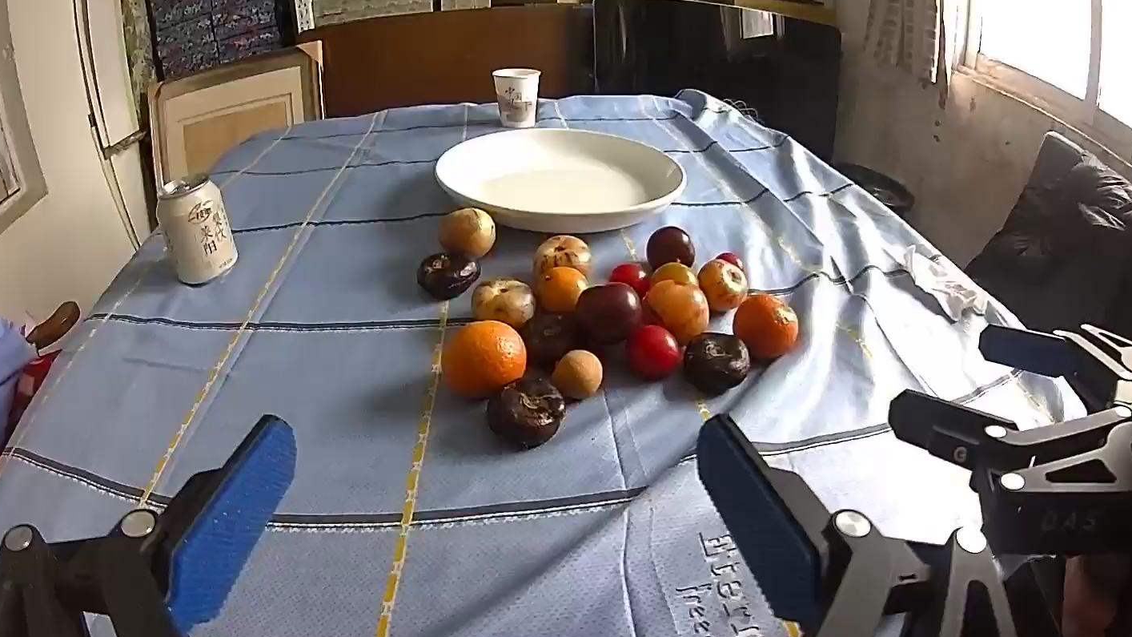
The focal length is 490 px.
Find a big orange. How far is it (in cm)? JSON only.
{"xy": [483, 359], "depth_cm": 26.2}
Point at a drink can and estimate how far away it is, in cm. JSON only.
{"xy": [198, 242], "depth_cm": 37.9}
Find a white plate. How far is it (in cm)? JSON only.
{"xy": [559, 181], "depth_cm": 53.8}
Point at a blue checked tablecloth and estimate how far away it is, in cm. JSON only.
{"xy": [311, 365], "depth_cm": 30.9}
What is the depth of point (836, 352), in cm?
28.7
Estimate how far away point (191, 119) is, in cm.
134.4
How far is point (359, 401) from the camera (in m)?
0.282
